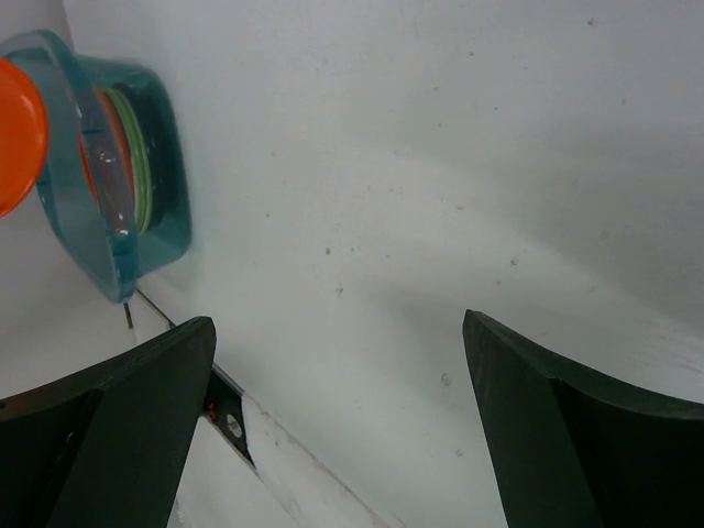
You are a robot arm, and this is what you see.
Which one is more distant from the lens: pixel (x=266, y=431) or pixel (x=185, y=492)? pixel (x=185, y=492)
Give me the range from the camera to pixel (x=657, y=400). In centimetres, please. 7.4
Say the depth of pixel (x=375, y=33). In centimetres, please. 20.2
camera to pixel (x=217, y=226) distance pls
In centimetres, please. 39.7
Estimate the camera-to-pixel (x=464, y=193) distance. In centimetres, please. 19.1
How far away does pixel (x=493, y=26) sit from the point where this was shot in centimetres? 16.1
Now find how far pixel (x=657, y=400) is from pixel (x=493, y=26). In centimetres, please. 14.2
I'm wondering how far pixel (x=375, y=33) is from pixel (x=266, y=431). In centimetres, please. 38.1
